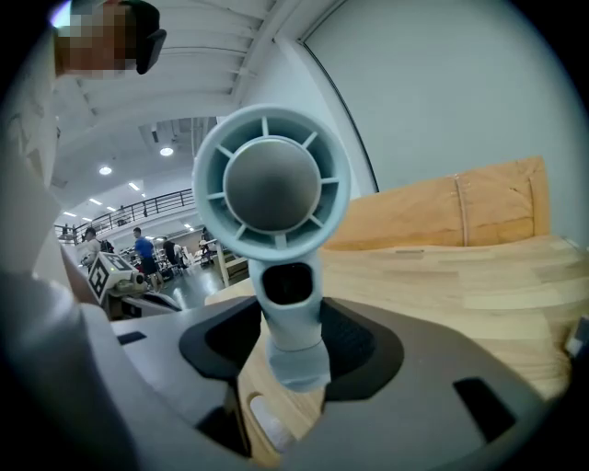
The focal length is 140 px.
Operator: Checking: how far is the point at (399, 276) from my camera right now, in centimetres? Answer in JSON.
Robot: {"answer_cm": 36.9}
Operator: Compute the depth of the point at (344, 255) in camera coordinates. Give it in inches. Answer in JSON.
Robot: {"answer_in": 28.5}
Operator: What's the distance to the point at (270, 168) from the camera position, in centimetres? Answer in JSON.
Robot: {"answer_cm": 5.7}
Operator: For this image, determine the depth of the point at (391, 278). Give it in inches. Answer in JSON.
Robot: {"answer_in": 15.0}
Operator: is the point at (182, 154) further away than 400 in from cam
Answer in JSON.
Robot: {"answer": false}
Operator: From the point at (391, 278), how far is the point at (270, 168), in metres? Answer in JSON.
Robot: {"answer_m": 0.490}
